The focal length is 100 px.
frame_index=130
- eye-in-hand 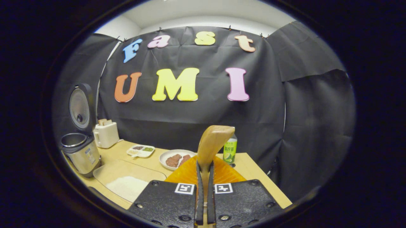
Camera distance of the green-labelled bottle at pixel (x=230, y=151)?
42.7 centimetres from the camera.

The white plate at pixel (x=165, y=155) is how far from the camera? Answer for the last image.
47.8 centimetres.

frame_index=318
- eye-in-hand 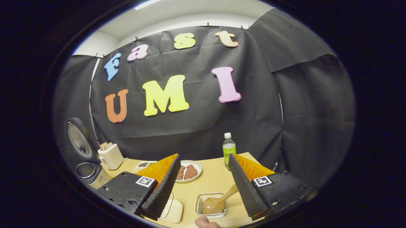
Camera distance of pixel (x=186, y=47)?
65.3 centimetres or so.

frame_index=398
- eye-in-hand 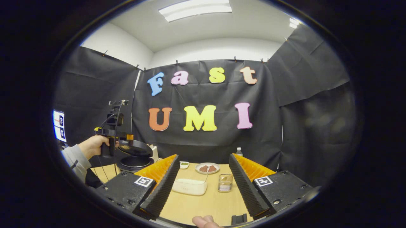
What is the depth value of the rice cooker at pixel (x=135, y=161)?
It's roughly 46.4 centimetres from the lens.

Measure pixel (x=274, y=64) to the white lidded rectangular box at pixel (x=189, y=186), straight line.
Approximately 147.7 centimetres.

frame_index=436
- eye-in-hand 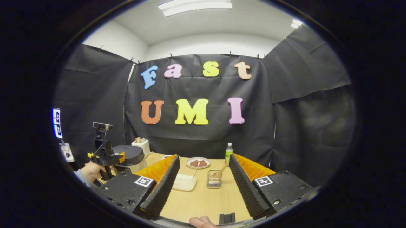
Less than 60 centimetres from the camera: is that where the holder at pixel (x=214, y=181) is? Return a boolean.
true

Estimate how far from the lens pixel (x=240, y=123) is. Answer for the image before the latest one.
95.4 centimetres.

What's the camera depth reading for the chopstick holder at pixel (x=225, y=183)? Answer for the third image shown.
Estimated at 39.9 centimetres.

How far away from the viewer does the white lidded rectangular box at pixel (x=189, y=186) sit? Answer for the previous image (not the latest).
Roughly 37.7 centimetres from the viewpoint.

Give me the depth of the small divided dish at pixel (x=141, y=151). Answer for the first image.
Looks like 49.2 centimetres.

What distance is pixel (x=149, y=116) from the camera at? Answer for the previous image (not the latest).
Somewhere near 111.0 centimetres.

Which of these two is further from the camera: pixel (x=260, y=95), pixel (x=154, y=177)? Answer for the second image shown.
Pixel (x=260, y=95), it's more distant.

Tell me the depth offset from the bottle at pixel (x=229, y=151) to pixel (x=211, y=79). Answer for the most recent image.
It's 33.7 centimetres farther away.

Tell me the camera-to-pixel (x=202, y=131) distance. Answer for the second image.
Maybe 69.0 centimetres.

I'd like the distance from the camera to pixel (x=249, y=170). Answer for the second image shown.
The depth is 9.0 centimetres.

